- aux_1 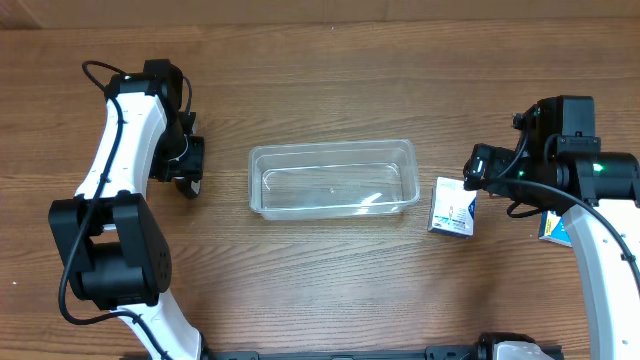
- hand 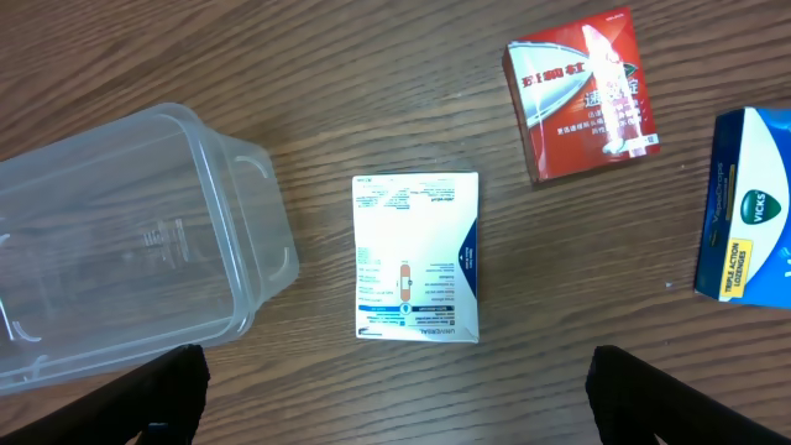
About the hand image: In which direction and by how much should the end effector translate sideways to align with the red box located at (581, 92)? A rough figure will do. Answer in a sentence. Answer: I need to move sideways to line up with the red box located at (581, 92), and the move is 0.11 metres right.
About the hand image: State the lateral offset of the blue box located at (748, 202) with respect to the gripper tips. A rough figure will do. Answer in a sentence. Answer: The arm's lateral step to align the jaws with the blue box located at (748, 202) is 0.20 metres right.
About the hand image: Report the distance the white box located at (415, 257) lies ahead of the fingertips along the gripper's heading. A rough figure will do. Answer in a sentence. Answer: The axial distance from the jaws to the white box located at (415, 257) is 0.15 metres.
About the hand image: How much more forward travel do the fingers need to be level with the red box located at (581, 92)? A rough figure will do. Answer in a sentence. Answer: The approach-axis offset between the TCP and the red box located at (581, 92) is 0.18 metres.
